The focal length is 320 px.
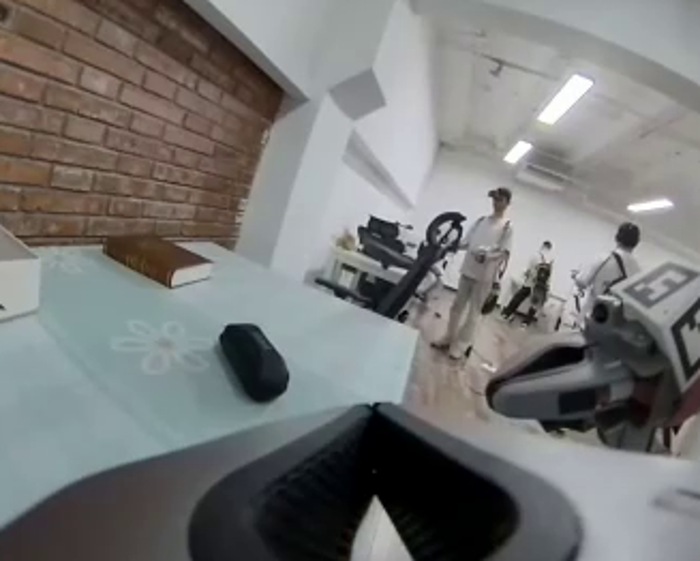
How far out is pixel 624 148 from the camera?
3711 millimetres

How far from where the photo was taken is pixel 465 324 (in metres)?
3.10

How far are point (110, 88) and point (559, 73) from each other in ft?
13.65

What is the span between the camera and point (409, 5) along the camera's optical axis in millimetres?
1324

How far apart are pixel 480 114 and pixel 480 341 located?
3.73m

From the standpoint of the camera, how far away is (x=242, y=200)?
1.41 meters

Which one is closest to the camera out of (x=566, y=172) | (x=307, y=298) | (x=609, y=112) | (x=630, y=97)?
(x=307, y=298)

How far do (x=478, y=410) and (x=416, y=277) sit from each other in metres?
1.47

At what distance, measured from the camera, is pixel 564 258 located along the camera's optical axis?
17.118ft

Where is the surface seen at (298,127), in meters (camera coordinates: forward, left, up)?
(1.333, 0.233, 0.679)

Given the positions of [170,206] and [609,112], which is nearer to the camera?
[170,206]

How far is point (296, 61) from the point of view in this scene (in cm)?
108.3

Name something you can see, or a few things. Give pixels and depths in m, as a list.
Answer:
- case [253,362]: 0.443 m

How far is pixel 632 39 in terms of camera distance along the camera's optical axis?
36.70 inches

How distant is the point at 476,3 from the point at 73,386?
1.89 metres

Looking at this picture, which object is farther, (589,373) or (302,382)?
(302,382)

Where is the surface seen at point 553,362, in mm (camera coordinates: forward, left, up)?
(250, -175, -75)

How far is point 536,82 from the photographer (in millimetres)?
3188
